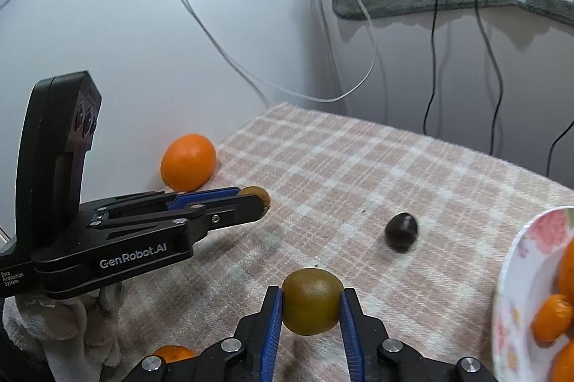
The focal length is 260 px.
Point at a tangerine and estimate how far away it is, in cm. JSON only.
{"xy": [173, 353], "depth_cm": 13.4}
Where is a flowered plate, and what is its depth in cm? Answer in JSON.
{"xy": [515, 258], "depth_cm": 11.3}
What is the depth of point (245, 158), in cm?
31.6
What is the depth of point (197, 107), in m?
0.321
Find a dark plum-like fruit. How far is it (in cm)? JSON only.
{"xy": [401, 229], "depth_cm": 16.7}
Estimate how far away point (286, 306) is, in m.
0.117
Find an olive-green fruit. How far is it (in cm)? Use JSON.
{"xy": [312, 307], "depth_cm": 11.2}
